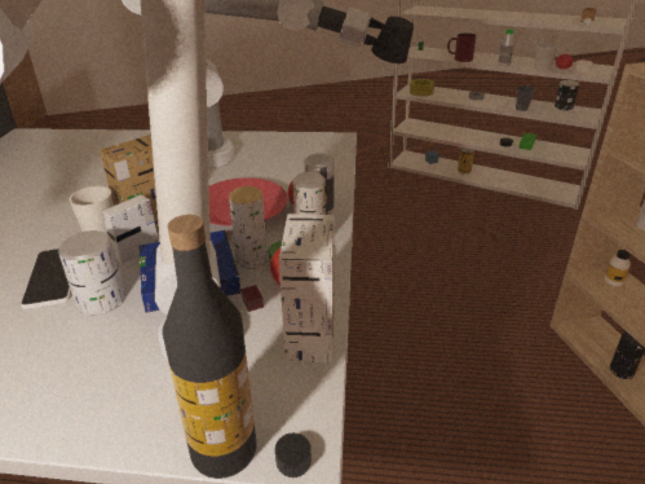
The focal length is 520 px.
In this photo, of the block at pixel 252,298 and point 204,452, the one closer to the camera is point 204,452.
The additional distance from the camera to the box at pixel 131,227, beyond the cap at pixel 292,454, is 29 centimeters.
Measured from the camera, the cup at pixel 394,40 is 115 centimeters away.
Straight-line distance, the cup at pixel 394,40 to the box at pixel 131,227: 71 centimeters.
